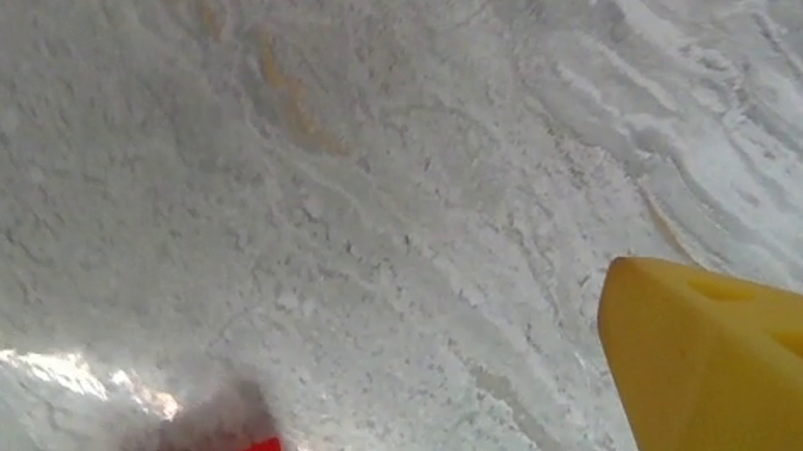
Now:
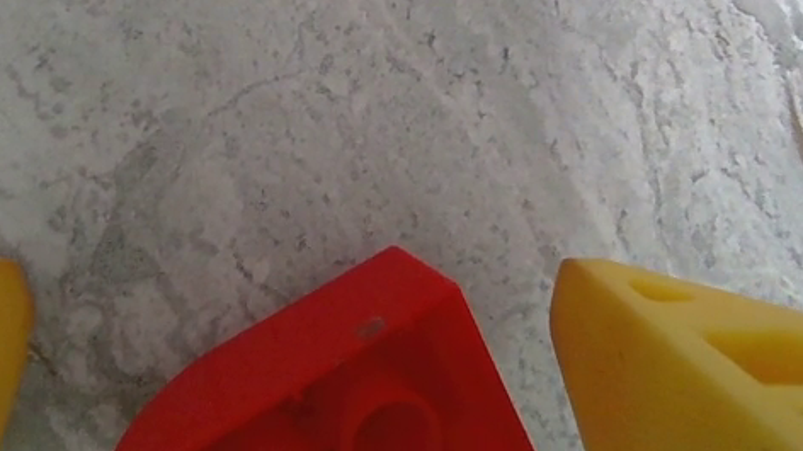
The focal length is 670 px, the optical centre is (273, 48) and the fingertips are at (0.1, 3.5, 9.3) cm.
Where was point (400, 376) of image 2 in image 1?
out of view
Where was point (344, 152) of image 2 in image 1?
[306, 345]
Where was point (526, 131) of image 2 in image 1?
[437, 290]
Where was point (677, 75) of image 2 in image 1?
[547, 211]
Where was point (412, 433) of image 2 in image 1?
out of view
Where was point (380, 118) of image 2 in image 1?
[325, 314]
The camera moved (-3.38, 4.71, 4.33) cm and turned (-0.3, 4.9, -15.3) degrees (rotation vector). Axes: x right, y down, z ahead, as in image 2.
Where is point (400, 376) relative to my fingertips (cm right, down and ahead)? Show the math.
Match in image 1: out of view, so can't triangulate
Depth by eye ≈ 8.3 cm
Right of the camera = (x − centre x) × depth ÷ focal length = (400 − 273) × 8.3 ÷ 670 = 1.6 cm
Down from the camera = (y − centre y) × depth ÷ focal length = (376 − 48) × 8.3 ÷ 670 = 4.1 cm
Offset = (right, down, depth) − fingertips = (1.6, 4.1, 8.3) − (0.1, 3.5, 9.3) = (1.5, 0.6, -1.0) cm
Would the fingertips close on that exact spot? yes
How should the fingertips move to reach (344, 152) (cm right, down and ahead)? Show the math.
Match in image 1: (306, 345)
Lens distortion: small
Corrected for the turn = (306, 345) rotated by (0.3, -4.9, 15.3) degrees = (170, 333)
Disparity in y = 333 − 152 = 181 px
Pixels from centre = 333 − 48 = 285 px
Depth = (focal length × move down − pixels from centre × move ahead) ÷ disparity = (670 × 4.71 − 285 × 4.33) ÷ 181 = (3155.7 − 1234.05) ÷ 181 = 1921.65 ÷ 181 = 10.6 cm
Right of the camera = (x − centre x) × depth ÷ focal length = (344 − 273) × 10.6 ÷ 670 = 1.1 cm
Down from the camera = (y − centre y) × depth ÷ focal length = (152 − 48) × 10.6 ÷ 670 = 1.6 cm
Offset = (right, down, depth) − fingertips = (1.1, 1.6, 10.6) − (0.1, 3.5, 9.3) = (1.0, -1.9, 1.3) cm
Would the fingertips close on that exact spot? no
